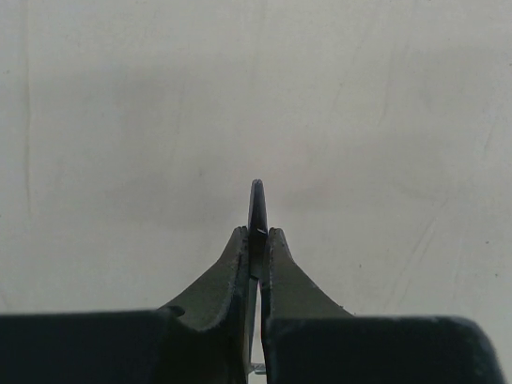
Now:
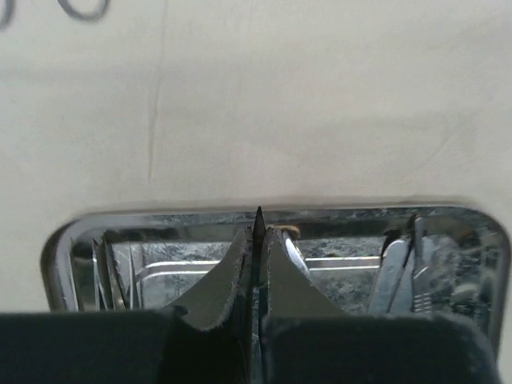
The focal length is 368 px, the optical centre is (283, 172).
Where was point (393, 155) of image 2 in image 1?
out of view
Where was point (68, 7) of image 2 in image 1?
hidden
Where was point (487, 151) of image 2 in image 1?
out of view
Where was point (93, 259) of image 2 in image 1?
out of view
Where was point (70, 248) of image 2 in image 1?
out of view
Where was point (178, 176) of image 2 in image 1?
out of view
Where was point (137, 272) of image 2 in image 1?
out of view
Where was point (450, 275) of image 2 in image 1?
out of view
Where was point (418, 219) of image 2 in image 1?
out of view
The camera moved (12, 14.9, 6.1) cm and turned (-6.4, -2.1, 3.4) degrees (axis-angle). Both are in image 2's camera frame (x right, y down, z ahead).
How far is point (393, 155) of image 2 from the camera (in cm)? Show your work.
Match in image 1: out of view, so can't triangulate
Depth ≈ 18.2 cm
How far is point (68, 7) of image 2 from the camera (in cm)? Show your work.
Match in image 1: hidden, so can't triangulate
Depth ≈ 16.5 cm
